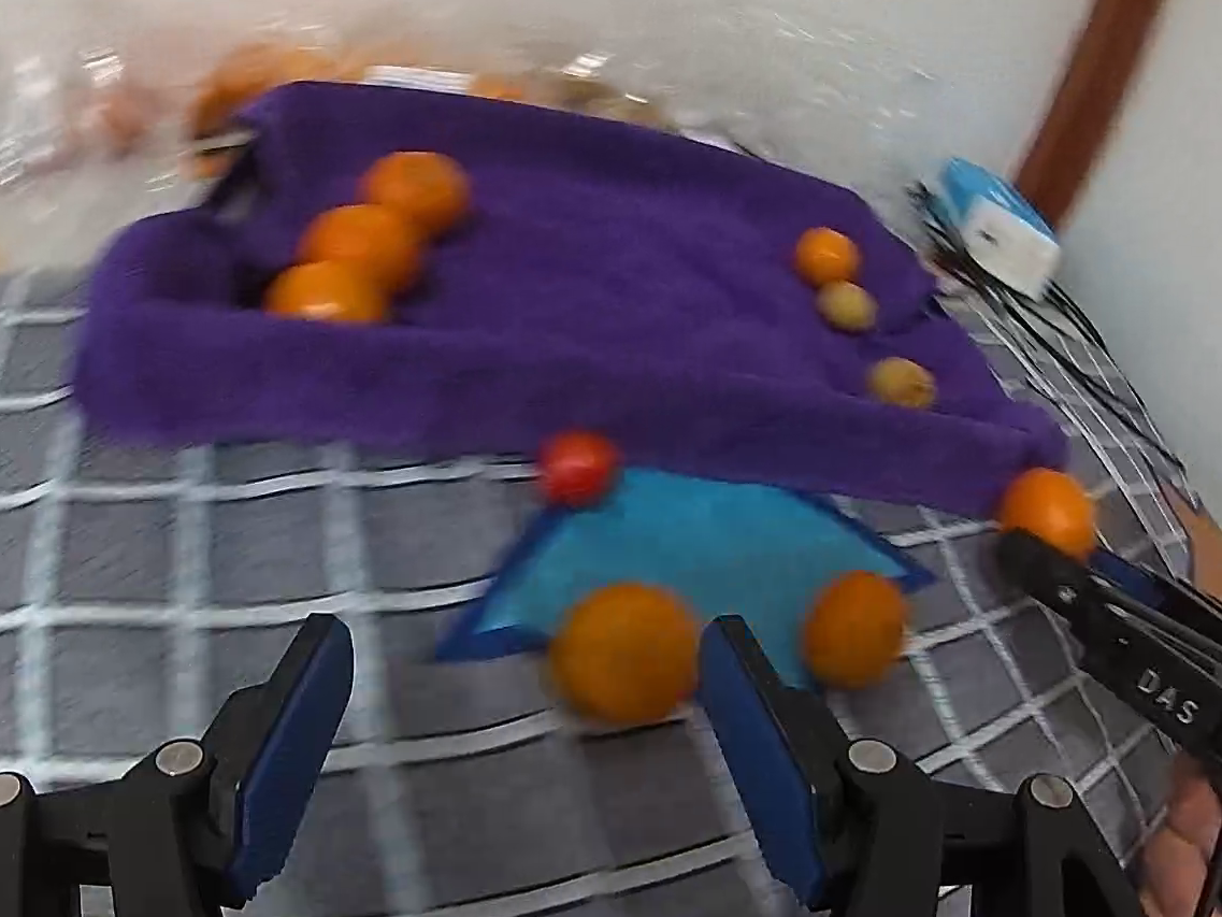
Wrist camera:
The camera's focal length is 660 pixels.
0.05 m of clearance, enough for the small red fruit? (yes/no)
Yes.
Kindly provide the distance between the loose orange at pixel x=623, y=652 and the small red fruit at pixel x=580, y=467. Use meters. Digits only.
0.057
